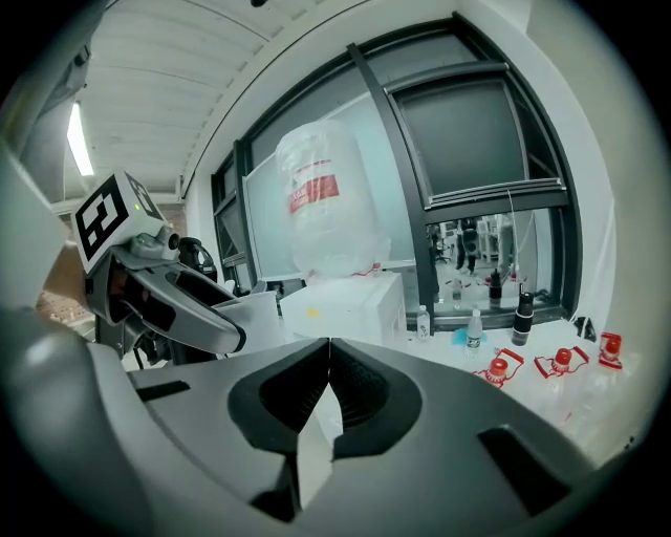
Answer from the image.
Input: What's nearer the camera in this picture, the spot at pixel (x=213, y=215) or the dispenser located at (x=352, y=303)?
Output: dispenser located at (x=352, y=303)
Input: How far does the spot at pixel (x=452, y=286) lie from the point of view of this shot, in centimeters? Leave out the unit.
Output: 83.9
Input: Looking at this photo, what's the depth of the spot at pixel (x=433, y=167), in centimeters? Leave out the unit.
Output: 73.2
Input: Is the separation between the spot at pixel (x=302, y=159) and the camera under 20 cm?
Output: No.
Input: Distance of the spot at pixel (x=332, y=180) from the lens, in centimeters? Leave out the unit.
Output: 35.1
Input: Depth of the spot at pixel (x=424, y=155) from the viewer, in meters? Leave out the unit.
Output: 0.738
